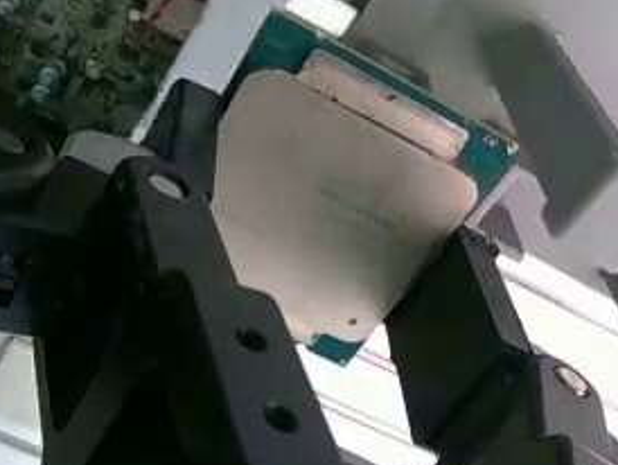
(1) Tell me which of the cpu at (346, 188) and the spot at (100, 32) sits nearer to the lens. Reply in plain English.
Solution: The cpu at (346, 188), by the look of it.
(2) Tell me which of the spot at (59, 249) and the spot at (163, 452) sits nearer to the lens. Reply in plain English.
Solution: The spot at (163, 452), by the look of it.
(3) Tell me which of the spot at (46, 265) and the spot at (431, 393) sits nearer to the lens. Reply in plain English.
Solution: The spot at (46, 265), by the look of it.
